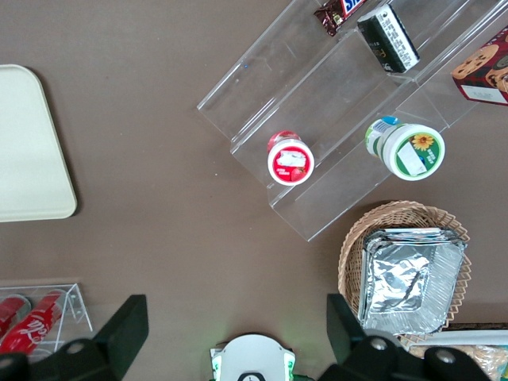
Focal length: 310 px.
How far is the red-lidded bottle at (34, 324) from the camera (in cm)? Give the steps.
True span ≈ 5.0 cm
Edges: (26, 316), (46, 335)
Span in pixels = √((46 − 26)² + (335 − 316)²) = 28 px
Depth = focal length × true span ÷ span in pixels = 310 × 5.0 ÷ 28 = 55.4 cm
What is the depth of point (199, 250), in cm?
60.7
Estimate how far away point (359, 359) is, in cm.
8.7
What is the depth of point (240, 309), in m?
0.661
